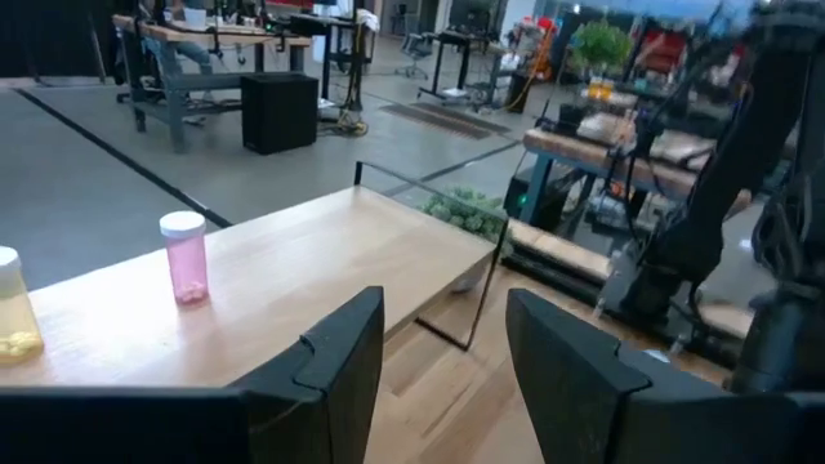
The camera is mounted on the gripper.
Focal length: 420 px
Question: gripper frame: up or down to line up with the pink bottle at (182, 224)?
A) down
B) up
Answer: A

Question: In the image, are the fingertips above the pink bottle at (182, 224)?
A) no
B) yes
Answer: A

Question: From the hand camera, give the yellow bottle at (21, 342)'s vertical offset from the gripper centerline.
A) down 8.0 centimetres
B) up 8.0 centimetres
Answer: A

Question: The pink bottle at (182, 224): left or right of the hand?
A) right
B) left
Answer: B

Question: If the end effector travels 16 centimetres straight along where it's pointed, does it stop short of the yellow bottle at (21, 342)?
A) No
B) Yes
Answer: A

